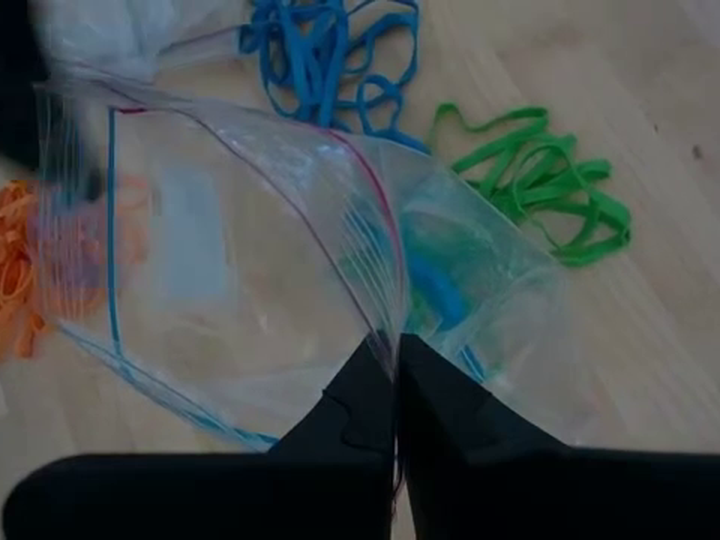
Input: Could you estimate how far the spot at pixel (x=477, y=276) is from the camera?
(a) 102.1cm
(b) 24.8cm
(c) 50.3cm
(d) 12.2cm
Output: b
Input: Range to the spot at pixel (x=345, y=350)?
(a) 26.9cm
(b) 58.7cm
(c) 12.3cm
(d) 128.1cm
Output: a
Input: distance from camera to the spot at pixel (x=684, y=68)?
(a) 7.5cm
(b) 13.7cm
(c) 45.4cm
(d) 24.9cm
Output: d
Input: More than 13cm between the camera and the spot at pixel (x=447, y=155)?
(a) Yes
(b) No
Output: a
